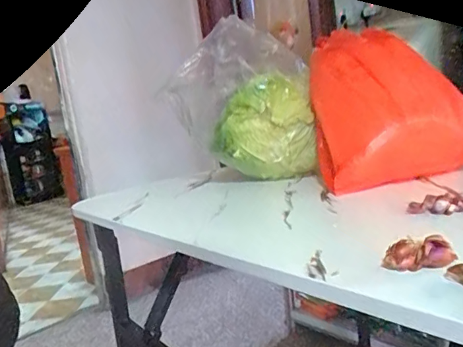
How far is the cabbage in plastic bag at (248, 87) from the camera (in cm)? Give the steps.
Opposite edges: (185, 61), (315, 168)
Physical size ≈ 27.1 cm
Size in the image = √((315 − 185)² + (168 − 61)²) = 168 px
Focal length ≈ 440 px
Depth = focal length × physical size ÷ size in the image = 440 × 27.1 ÷ 168 = 71.0 cm
